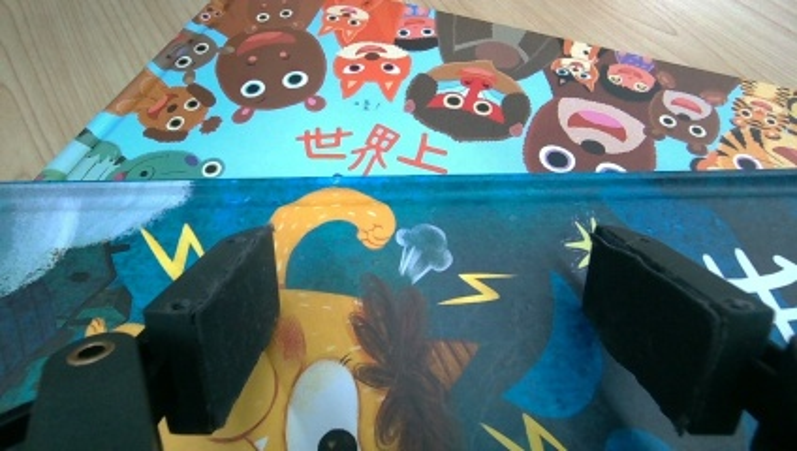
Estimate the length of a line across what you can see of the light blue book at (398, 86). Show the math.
Actual size ≈ 23.1 cm
Opposite edges: (123, 91), (736, 80)
Size in the image = √((736 - 123)² + (91 - 80)²) = 613 px
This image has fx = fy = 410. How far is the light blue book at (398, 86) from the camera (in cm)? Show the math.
Depth = focal length · actual size / size in the image = 410 · 23.1 / 613 = 15.5 cm
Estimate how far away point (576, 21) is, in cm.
20.5
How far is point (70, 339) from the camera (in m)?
0.099
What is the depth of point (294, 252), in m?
0.110
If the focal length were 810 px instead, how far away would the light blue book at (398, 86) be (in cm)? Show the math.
Depth = focal length · actual size / size in the image = 810 · 23.1 / 613 = 30.5 cm
